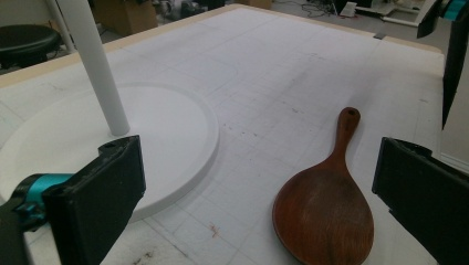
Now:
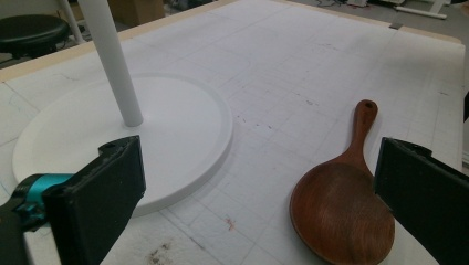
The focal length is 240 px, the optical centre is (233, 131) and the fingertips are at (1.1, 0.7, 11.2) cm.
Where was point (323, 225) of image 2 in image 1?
[305, 231]
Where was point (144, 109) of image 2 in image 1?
[130, 118]
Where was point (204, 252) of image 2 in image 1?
[187, 259]
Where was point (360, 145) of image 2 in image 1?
[342, 151]
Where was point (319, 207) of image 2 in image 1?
[301, 212]
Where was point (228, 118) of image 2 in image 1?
[214, 126]
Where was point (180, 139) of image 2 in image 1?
[166, 148]
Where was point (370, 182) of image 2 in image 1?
[351, 187]
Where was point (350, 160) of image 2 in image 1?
[332, 166]
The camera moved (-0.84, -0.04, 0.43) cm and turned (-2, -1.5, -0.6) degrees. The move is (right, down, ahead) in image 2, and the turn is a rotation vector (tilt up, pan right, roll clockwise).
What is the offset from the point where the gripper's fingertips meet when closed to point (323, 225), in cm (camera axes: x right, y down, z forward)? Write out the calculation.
In image 1: (305, 231)
Lens distortion: small, but there's too little parallax to triangulate reliably
Estimated depth ≈ 16.7 cm
Right of the camera = (x - centre x) · depth / focal length = (323 - 233) · 16.7 / 240 = 6.3 cm
Down from the camera = (y - centre y) · depth / focal length = (225 - 131) · 16.7 / 240 = 6.5 cm
From the fingertips = (right, down, depth) - fingertips = (6.3, 6.5, 16.7) - (1.1, 0.7, 11.2) = (5.2, 5.8, 5.5) cm
Would closing now pinch that exact spot? no
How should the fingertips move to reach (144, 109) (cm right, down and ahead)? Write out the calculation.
In image 1: (130, 118)
Lens distortion: small
Without the rotation = (130, 118) rotated by (2, 1.5, 0.6) degrees = (137, 109)
Shift in x = 137 - 144 = -7 px, too small to triangulate
Estimated depth ≈ 26.6 cm
Right of the camera = (x - centre x) · depth / focal length = (144 - 233) · 26.6 / 240 = -9.9 cm
Down from the camera = (y - centre y) · depth / focal length = (109 - 131) · 26.6 / 240 = -2.4 cm
From the fingertips = (right, down, depth) - fingertips = (-9.9, -2.4, 26.6) - (1.1, 0.7, 11.2) = (-11.0, -3.1, 15.4) cm
Would closing now pinch that exact spot? no
